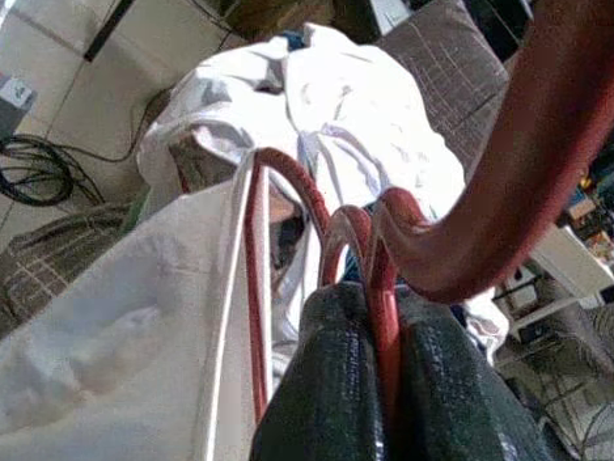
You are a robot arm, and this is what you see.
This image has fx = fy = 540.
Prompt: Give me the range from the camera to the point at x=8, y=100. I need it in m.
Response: 0.984 meters

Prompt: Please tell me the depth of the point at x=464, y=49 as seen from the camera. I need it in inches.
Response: 31.7 inches

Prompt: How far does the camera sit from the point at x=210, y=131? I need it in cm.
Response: 42.1 centimeters

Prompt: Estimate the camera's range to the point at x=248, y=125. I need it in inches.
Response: 16.6 inches

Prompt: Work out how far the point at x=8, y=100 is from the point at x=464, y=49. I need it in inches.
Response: 31.3 inches

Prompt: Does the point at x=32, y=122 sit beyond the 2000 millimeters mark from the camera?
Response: no

